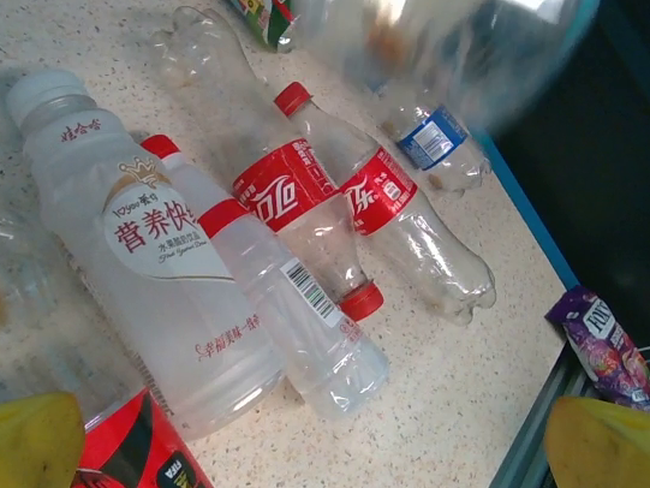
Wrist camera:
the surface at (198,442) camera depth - 25.5 cm
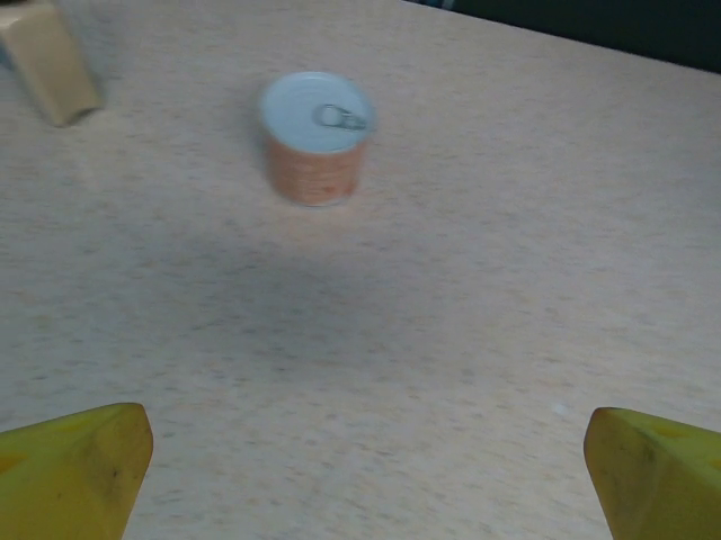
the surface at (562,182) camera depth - 38.3 cm
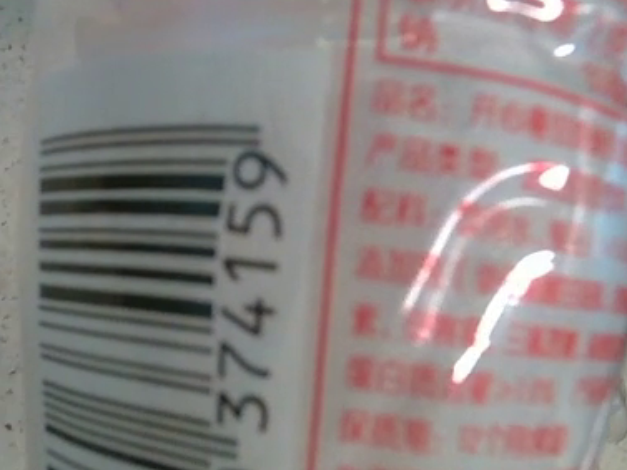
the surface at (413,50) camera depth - 5.5 cm
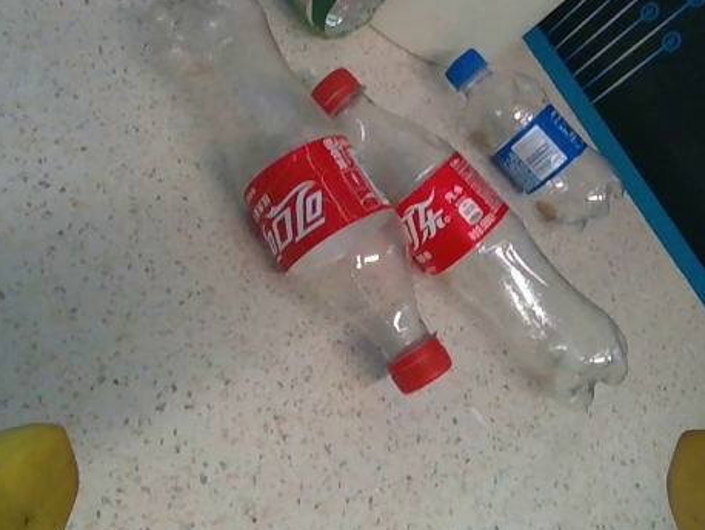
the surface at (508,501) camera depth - 32.6 cm
